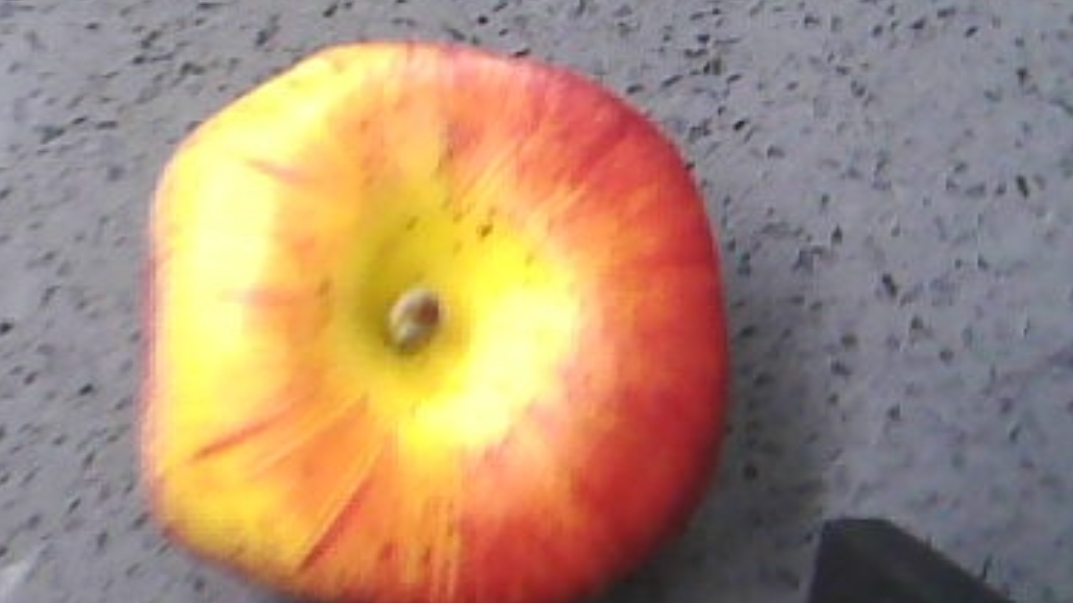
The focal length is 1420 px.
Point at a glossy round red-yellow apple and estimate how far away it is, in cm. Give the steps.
Pixel: (436, 370)
Edge pixels: (150, 319), (726, 345)
Span in the image = sqrt((726 - 150)^2 + (345 - 319)^2) = 577 px
Actual span ≈ 6.2 cm
Distance = focal length * actual span / span in the image = 1420 * 6.2 / 577 = 15.3 cm
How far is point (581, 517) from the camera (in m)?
0.146
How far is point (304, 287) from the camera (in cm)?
14.9
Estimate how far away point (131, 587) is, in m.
0.205
